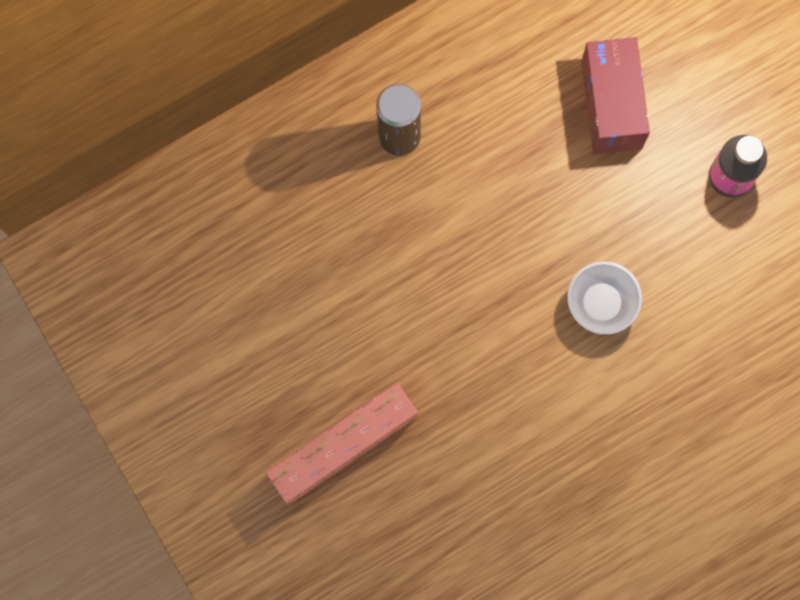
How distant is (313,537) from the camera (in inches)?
77.62

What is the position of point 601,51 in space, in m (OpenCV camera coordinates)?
(0.246, -0.303, 2.009)

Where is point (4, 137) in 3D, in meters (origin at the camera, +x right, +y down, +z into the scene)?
(-0.499, -0.205, 2.079)

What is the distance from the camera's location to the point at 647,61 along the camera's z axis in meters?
2.081

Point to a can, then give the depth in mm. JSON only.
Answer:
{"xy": [399, 119], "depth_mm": 1930}

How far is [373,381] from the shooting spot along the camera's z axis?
2.007 m

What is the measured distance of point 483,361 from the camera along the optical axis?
2.010 metres

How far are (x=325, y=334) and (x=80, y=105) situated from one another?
0.446 m

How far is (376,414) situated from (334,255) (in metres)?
0.213

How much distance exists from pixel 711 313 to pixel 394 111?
1.520 ft

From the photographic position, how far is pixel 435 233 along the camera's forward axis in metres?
2.041

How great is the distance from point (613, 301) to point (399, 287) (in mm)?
263

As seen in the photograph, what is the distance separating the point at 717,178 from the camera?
6.595 ft

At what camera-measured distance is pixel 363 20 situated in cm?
242.2

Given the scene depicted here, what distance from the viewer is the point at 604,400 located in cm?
199.9
